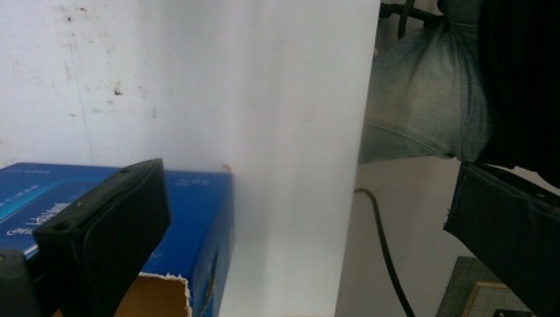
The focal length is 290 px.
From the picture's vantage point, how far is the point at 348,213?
0.339m

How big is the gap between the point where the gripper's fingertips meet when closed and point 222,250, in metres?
0.195

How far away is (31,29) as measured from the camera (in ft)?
0.897

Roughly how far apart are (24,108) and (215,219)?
24.5cm

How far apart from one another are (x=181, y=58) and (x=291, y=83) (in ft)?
0.363

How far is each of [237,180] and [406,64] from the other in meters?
0.305

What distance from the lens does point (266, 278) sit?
14.65 inches

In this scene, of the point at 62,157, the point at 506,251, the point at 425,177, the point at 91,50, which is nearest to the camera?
the point at 506,251

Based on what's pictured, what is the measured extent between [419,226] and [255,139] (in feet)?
3.324

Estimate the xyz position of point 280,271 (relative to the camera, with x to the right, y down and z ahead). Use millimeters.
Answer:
(0, 145, 369)

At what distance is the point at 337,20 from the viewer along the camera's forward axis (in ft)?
0.882

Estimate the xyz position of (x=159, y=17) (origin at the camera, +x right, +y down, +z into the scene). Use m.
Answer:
(-0.115, -0.133, 0.269)

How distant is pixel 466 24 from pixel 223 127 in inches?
14.12

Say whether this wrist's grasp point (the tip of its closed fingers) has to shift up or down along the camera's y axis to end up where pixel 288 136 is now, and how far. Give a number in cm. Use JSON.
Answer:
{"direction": "up", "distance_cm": 3.1}

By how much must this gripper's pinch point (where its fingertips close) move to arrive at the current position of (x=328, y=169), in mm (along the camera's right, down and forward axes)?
(44, 5, 206)

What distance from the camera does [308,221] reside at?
0.342m

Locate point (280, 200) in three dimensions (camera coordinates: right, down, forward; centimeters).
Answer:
(0.0, 4.8, 33.3)

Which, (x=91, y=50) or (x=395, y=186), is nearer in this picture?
(x=91, y=50)

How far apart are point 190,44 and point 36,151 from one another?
8.45 inches

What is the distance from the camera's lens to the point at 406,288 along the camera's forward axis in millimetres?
1208

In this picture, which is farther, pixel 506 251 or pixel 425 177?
pixel 425 177

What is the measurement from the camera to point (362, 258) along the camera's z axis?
1.116m

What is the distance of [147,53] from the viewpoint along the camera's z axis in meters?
0.280

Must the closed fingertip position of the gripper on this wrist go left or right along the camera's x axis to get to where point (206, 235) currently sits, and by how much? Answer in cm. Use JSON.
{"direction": "left", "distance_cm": 6.6}

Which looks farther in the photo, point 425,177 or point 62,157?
point 425,177

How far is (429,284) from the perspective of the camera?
120.2 centimetres

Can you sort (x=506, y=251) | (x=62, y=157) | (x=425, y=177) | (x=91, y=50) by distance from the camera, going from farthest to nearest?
1. (x=425, y=177)
2. (x=62, y=157)
3. (x=91, y=50)
4. (x=506, y=251)
